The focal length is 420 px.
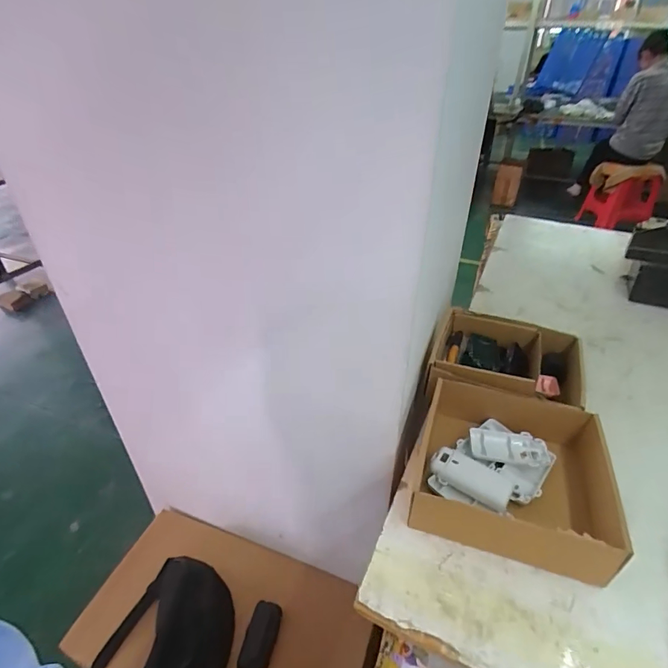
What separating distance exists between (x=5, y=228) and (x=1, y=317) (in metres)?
0.676

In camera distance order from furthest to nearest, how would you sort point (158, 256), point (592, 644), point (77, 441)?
point (77, 441)
point (158, 256)
point (592, 644)

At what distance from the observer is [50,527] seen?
114.9 cm

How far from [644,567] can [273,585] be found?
616 mm

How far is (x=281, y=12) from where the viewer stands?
0.133m

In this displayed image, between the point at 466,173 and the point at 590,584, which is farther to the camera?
the point at 466,173

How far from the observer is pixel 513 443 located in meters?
0.533

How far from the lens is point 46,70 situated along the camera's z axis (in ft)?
1.126

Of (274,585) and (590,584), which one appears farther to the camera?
(274,585)

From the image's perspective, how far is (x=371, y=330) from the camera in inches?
19.82

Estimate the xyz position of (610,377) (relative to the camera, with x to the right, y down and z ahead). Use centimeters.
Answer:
(44.8, 7.0, 67.4)

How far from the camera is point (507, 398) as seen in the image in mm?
554

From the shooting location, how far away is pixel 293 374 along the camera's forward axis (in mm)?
594

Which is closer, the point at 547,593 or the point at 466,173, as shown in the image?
the point at 547,593

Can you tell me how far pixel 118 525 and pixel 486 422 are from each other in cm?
107.8

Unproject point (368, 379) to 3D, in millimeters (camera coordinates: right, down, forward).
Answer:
(46, 60, 546)

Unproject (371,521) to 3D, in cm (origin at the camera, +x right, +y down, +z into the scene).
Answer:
(5.7, 29.0, 64.4)

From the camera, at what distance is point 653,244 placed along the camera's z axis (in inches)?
32.32

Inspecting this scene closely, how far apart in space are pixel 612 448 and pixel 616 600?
0.215 m

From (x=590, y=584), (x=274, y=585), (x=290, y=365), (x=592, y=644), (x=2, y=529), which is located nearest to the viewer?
(x=592, y=644)

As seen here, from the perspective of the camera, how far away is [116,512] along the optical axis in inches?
47.10

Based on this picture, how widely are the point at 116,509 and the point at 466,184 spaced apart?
1261mm

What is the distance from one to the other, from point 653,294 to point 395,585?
778mm
